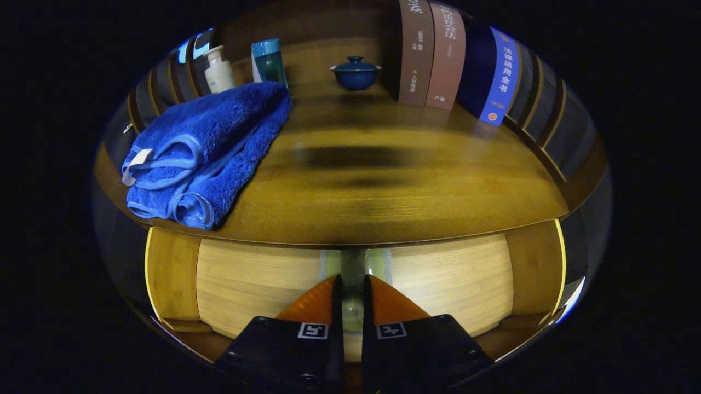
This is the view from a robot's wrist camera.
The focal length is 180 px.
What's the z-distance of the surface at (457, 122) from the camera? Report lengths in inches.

roughly 6.5 in

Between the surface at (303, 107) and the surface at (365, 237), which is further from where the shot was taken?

the surface at (303, 107)

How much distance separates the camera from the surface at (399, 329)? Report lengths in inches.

roughly 2.4 in

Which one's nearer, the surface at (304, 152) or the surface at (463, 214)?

the surface at (463, 214)

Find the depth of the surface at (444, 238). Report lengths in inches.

roughly 3.7 in

